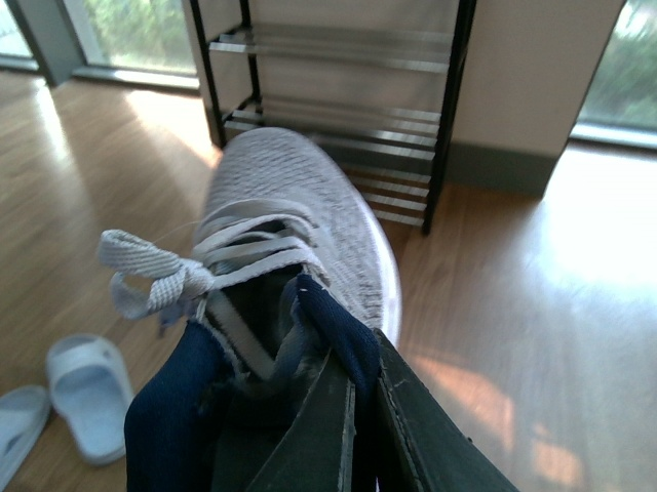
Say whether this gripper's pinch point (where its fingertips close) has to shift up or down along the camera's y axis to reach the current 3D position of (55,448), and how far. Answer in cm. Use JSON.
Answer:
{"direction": "down", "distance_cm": 26.4}

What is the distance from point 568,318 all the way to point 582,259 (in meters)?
0.18

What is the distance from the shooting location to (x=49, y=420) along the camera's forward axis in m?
0.61

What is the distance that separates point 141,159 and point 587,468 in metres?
1.16

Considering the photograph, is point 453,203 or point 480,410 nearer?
point 480,410

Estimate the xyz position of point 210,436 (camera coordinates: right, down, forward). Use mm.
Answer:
(-32, 51, 111)

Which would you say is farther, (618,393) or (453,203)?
(453,203)

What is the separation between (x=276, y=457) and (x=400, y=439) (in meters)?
0.02

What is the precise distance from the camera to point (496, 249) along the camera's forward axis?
34.41 inches

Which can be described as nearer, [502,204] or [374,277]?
[374,277]

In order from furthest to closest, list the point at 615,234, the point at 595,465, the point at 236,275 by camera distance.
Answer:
the point at 615,234 → the point at 595,465 → the point at 236,275

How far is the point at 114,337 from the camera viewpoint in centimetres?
71.2

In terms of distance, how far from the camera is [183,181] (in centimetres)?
103.7

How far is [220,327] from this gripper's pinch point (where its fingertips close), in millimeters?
48

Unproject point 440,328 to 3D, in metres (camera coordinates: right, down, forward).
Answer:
(0.196, 0.136, 0.716)

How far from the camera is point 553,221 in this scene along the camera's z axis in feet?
3.12

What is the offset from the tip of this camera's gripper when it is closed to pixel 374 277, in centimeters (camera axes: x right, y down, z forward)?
(0.9, -1.2, 5.6)

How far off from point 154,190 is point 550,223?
0.95 meters

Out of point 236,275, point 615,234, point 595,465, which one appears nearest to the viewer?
point 236,275

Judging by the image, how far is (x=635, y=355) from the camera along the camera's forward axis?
67.9cm

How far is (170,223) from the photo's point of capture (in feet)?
3.05

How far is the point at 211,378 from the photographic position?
0.386ft

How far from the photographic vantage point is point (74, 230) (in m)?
0.92

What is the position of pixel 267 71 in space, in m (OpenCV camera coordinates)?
(-0.133, -0.391, 0.884)

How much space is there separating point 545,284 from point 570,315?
7.6cm

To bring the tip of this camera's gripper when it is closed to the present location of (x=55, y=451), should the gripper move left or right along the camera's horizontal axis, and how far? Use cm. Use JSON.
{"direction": "left", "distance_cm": 40.0}

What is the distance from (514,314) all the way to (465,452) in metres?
0.75
